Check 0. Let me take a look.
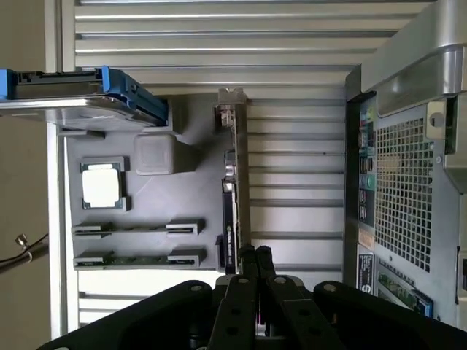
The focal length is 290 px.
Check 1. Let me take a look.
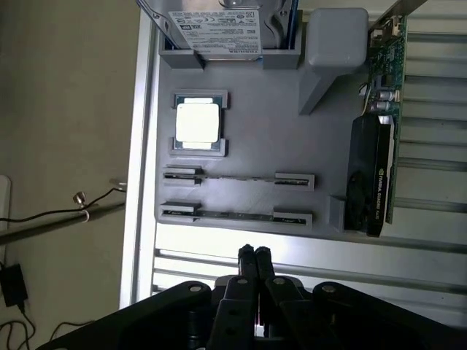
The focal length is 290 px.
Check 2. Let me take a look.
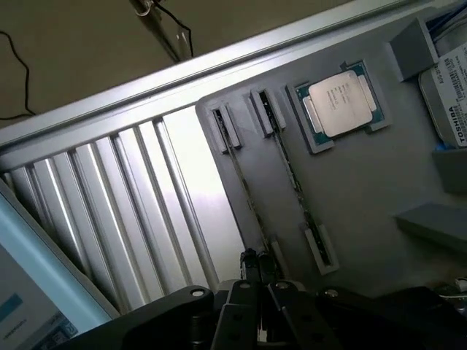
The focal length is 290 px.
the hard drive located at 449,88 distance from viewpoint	18.7 cm.
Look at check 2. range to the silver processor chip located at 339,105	21.1 cm.
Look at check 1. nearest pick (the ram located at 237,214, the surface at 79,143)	The ram located at 237,214.
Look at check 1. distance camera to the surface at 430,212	27.3 cm.
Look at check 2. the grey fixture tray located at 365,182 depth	22.5 cm.
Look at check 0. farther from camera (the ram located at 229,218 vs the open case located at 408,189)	The ram.
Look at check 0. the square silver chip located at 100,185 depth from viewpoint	32.8 cm.
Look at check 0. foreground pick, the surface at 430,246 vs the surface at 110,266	The surface at 430,246.
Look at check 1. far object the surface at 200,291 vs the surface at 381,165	The surface at 381,165.
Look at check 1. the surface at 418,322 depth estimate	8.1 cm.
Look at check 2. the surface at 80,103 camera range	23.9 cm.
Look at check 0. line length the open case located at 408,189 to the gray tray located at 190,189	22.0 cm.
